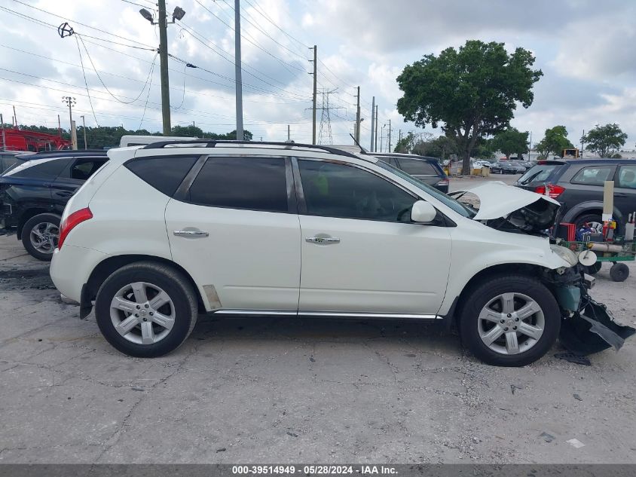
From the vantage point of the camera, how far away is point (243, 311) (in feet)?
13.8

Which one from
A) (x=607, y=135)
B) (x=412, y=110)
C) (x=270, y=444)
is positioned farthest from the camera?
(x=607, y=135)

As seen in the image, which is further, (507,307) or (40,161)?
(40,161)

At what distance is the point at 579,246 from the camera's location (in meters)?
4.66

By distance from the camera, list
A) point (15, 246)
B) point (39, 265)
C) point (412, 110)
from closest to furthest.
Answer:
point (39, 265) < point (15, 246) < point (412, 110)

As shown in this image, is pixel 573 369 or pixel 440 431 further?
pixel 573 369

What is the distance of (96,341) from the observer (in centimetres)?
458

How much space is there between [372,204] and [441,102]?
36.6 meters

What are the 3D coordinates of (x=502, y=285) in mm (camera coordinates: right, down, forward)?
(1469, 378, 3940)

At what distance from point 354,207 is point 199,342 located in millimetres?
1916

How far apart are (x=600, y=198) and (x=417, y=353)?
5.24 meters

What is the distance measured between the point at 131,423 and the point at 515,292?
2.98m

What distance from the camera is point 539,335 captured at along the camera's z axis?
13.1 feet

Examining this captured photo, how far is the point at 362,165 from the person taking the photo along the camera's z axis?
419 centimetres

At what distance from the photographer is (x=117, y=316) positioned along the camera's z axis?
4126mm

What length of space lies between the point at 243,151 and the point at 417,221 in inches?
63.3

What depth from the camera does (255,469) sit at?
9.07 feet

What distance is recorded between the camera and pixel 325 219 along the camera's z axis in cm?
406

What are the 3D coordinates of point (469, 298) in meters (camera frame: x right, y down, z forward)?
(1.23, 0.49, 4.03)

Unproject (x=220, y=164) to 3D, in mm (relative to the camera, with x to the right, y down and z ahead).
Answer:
(-839, -635, 4255)

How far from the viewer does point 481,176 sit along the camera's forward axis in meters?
45.5

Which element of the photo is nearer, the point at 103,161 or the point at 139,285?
the point at 139,285

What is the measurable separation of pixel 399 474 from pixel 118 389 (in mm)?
2142
